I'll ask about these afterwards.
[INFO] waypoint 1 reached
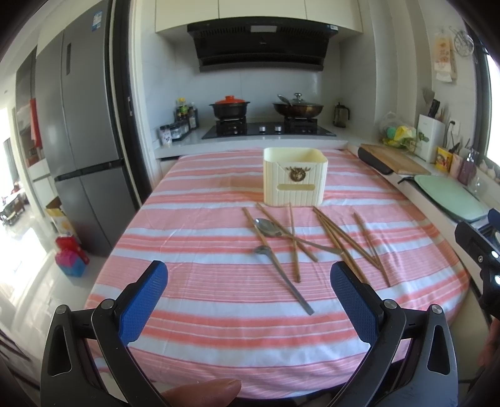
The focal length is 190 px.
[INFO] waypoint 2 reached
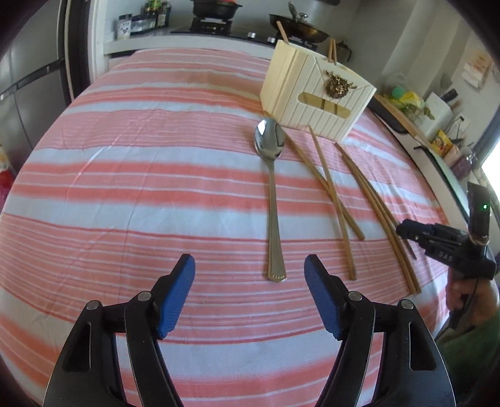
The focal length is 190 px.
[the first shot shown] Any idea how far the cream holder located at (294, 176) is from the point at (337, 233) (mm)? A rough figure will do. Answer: About 166 millimeters.
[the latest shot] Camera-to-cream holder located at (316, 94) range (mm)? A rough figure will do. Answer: Looks like 230 millimeters.
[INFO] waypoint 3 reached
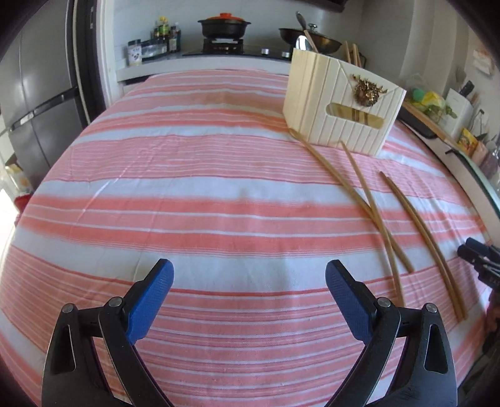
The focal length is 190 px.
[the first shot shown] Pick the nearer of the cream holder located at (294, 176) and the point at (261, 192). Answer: That would be the cream holder located at (294, 176).
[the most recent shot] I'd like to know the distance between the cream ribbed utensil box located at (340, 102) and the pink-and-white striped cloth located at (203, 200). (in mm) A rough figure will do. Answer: That's roughly 198 millimeters.
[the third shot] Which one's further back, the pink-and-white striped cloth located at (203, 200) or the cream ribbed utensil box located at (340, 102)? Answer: The cream ribbed utensil box, it's more distant.
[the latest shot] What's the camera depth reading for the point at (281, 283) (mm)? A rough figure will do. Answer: Somewhere near 120 millimeters.
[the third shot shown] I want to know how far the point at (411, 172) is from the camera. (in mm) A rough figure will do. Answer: It's roughly 246 millimeters from the lens.
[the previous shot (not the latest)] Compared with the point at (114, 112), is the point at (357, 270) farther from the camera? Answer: No
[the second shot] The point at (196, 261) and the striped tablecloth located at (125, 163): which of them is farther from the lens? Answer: My answer is the striped tablecloth located at (125, 163).
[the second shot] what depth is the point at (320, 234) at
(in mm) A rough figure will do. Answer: It's 180 millimeters away.
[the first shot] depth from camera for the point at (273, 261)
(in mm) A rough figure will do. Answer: Looks like 347 millimeters.
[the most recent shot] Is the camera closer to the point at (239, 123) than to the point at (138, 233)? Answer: No
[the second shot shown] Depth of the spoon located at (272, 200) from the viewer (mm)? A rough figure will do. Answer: It's roughly 188 millimeters from the lens.
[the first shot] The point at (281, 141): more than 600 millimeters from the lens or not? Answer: Yes
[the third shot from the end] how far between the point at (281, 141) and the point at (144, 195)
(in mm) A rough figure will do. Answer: Approximately 779 millimeters.
